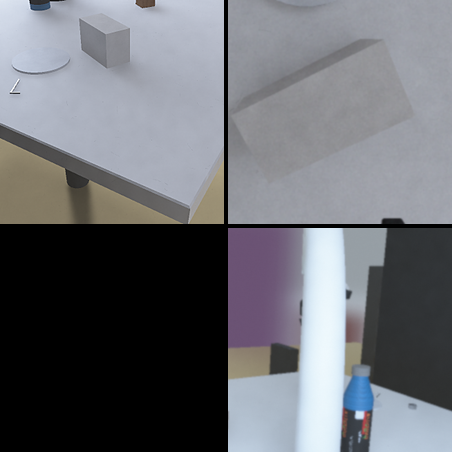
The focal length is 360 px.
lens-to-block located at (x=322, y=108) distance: 0.207 metres
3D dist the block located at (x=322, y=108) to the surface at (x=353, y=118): 0.019 metres
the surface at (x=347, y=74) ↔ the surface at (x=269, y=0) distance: 0.089 metres
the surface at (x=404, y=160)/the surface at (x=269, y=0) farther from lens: the surface at (x=404, y=160)
